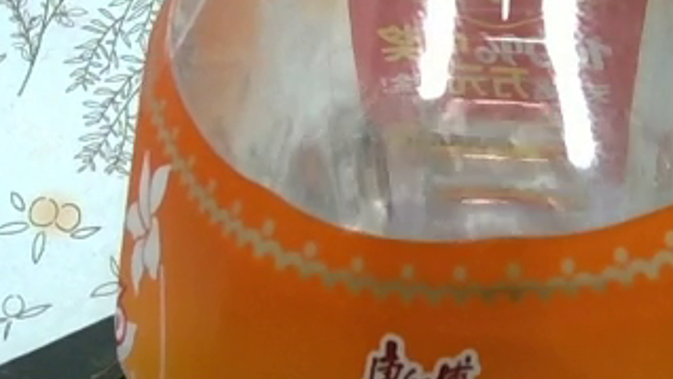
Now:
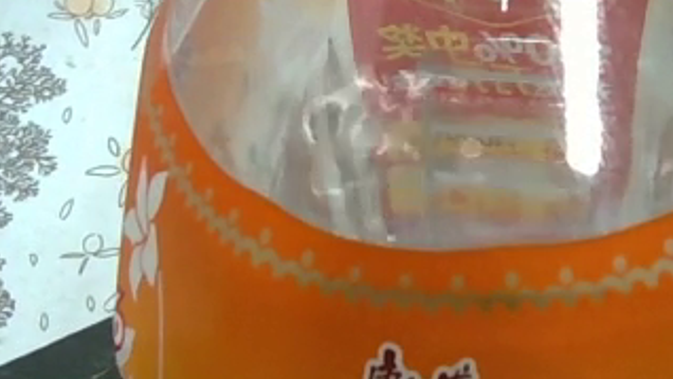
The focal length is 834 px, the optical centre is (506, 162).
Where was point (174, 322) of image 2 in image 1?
on the gripper
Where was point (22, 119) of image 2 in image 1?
out of view
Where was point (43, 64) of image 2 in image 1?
out of view
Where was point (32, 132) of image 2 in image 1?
out of view
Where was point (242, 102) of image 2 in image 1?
moved
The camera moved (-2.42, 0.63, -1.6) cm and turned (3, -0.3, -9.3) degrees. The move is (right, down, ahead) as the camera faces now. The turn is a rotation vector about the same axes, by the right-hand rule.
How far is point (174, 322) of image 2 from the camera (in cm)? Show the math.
Same point in image 1: it moves with the camera, so can't triangulate
Depth by eye: about 6.9 cm
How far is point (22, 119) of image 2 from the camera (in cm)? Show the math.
Same point in image 1: out of view, so can't triangulate
Depth by eye: about 28.5 cm
